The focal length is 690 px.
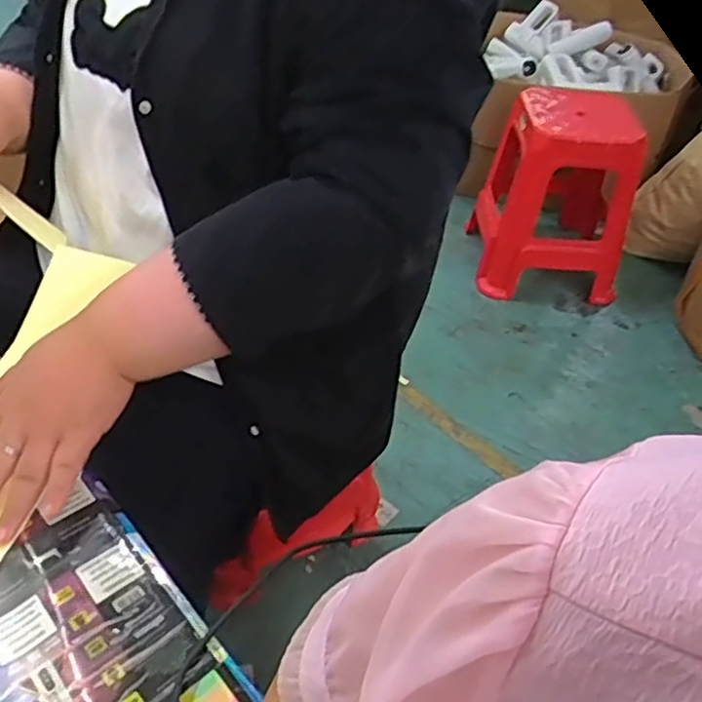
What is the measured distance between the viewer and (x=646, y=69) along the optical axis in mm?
1729

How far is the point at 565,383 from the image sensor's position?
5.268 feet

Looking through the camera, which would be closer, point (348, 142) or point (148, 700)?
point (148, 700)

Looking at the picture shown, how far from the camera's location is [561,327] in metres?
1.723

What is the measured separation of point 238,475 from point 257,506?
1.84 inches

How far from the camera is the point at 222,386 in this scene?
0.744 meters

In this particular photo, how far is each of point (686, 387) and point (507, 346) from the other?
1.385ft

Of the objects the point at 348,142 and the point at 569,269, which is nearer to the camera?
the point at 348,142

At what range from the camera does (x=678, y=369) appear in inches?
64.66

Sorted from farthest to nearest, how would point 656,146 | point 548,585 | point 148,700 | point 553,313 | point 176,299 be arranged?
point 553,313 > point 656,146 > point 176,299 > point 148,700 > point 548,585

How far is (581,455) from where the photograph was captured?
4.848ft

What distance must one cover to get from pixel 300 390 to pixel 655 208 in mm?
1329

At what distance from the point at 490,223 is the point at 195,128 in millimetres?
1241

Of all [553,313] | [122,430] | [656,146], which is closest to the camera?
[122,430]

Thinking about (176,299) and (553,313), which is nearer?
(176,299)

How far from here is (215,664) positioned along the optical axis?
1.532ft

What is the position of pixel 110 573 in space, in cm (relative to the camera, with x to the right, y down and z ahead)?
(-17.7, 16.4, 50.6)

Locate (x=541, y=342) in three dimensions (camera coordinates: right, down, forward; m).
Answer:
(0.463, -0.020, 1.671)

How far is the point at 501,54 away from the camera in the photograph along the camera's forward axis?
6.074 feet

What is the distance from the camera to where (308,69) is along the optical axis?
552 millimetres

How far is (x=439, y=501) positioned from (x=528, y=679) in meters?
1.203

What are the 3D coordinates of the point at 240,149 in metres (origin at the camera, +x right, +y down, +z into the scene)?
(-0.103, -0.187, 0.639)

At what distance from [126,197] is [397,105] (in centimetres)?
33.6
